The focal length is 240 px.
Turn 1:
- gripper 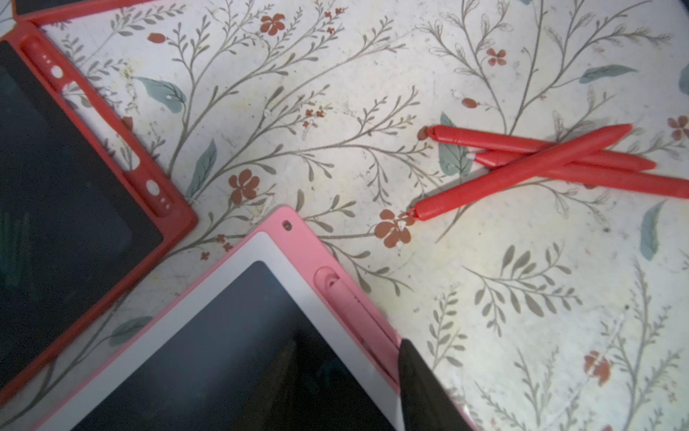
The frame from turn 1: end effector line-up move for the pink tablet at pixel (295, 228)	0.022 metres to the left; 0.033 metres up
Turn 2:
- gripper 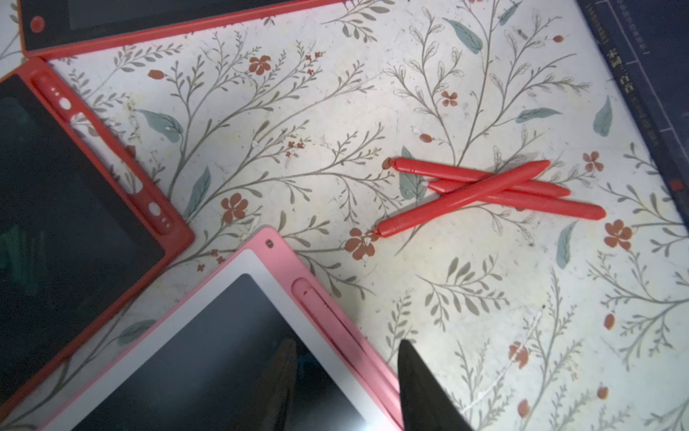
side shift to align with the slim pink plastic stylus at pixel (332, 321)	0.006 metres to the left
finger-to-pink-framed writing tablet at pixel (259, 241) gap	0.069 metres
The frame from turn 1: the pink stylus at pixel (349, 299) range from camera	0.104 metres
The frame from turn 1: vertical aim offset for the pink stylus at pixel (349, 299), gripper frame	0.010 metres up
